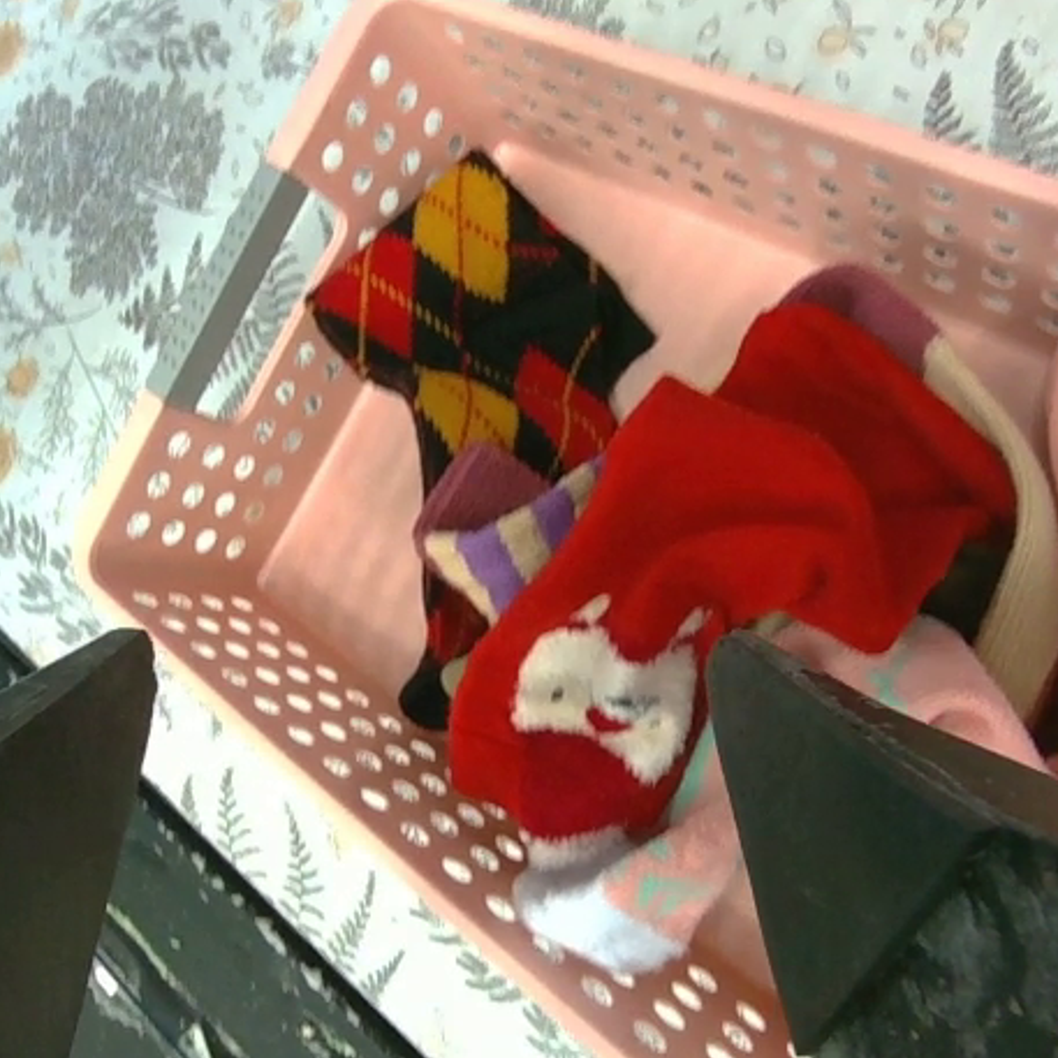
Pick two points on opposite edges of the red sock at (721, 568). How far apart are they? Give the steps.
True span ≈ 14.4 cm
Opposite edges: (497, 801), (908, 374)
Span in the image = √((908 − 497)² + (801 − 374)²) = 593 px
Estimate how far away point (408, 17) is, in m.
0.29
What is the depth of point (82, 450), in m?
0.45
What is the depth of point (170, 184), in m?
0.44
